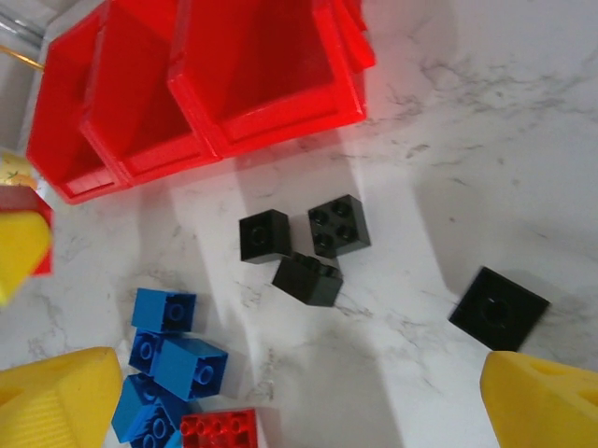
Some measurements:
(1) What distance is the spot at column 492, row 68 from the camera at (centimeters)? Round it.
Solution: around 22 cm
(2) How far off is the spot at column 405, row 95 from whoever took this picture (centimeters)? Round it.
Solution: around 24 cm
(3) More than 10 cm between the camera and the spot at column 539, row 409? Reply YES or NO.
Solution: NO
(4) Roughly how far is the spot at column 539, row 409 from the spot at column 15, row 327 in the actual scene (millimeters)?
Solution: around 602 mm
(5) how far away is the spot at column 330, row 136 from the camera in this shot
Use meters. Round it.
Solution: around 0.27 m
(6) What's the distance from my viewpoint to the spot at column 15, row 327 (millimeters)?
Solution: around 486 mm
